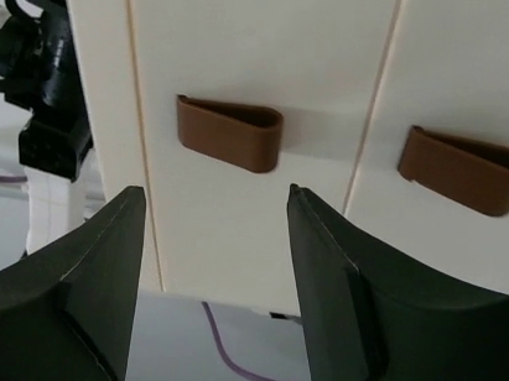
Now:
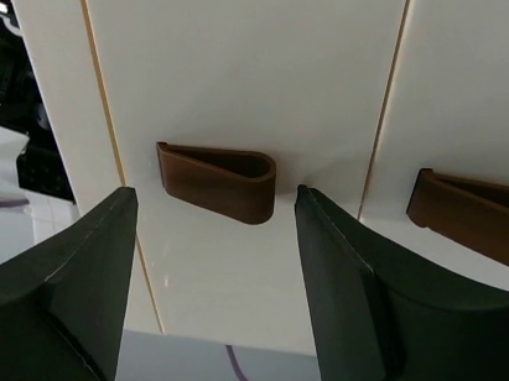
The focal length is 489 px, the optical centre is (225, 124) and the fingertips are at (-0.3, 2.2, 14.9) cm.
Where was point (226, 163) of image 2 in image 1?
[238, 115]
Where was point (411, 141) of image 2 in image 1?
[404, 100]
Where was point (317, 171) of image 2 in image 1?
[319, 126]
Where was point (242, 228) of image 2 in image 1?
[249, 176]
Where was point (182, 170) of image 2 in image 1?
[198, 122]
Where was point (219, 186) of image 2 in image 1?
[231, 135]
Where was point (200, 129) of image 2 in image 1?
[216, 84]
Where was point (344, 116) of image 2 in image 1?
[343, 73]
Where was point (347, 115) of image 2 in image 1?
[345, 72]
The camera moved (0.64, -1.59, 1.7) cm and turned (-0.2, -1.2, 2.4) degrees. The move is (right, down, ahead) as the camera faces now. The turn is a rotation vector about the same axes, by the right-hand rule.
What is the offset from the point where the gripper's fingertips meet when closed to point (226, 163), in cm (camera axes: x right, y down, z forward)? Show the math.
In image 1: (238, 115)
Lens distortion: small
With the camera's turn undone = (238, 115) rotated by (0.2, 1.2, -2.4) degrees = (248, 113)
Shift in y = 113 - 163 = -50 px
Pixels from centre = 113 - 124 = -11 px
Depth = (focal length × move down - pixels from centre × move ahead) / shift = (489 × (-1.59) - (-11) × 1.7) / (-50) = (-777.51 - (-18.7)) / (-50) = -758.81 / (-50) = 15.2 cm
Right of the camera = (x - centre x) × depth / focal length = (226 - 225) × 15.2 / 489 = 0.0 cm
Down from the camera = (y - centre y) × depth / focal length = (163 - 124) × 15.2 / 489 = 1.2 cm
From the fingertips = (right, down, depth) - fingertips = (0.0, 1.2, 15.2) - (-0.3, 2.2, 14.9) = (0.3, -1.0, 0.3) cm
Between the fingers? maybe
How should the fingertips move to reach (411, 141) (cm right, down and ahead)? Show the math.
In image 1: (404, 100)
Lens distortion: small
With the camera's turn undone = (404, 100) rotated by (0.2, 1.2, -2.4) degrees = (415, 90)
Shift in y = 90 - 141 = -51 px
Pixels from centre = 90 - 124 = -34 px
Depth = (focal length × move down - pixels from centre × move ahead) / shift = (489 × (-1.59) - (-34) × 1.7) / (-51) = (-777.51 - (-57.8)) / (-51) = -719.71 / (-51) = 14.1 cm
Right of the camera = (x - centre x) × depth / focal length = (411 - 225) × 14.1 / 489 = 5.4 cm
Down from the camera = (y - centre y) × depth / focal length = (141 - 124) × 14.1 / 489 = 0.5 cm
From the fingertips = (right, down, depth) - fingertips = (5.4, 0.5, 14.1) - (-0.3, 2.2, 14.9) = (5.7, -1.7, -0.8) cm
Between the fingers? no
